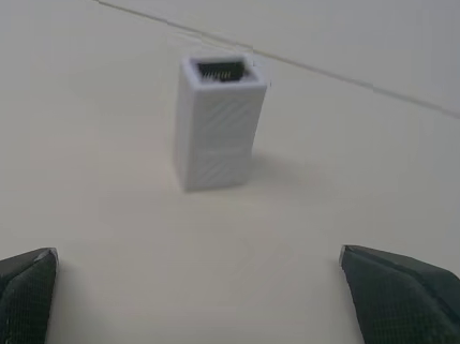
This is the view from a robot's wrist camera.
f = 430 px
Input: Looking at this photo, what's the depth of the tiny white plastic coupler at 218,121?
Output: about 10.1 cm
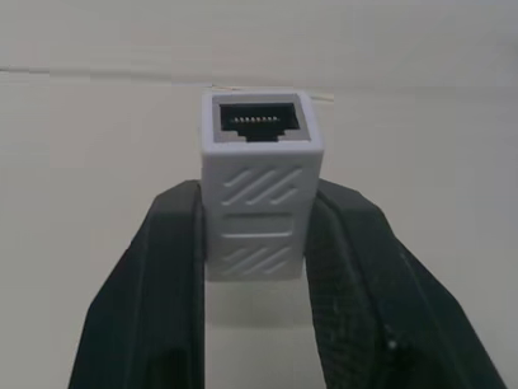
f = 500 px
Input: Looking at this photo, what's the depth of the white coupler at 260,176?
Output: about 8.2 cm
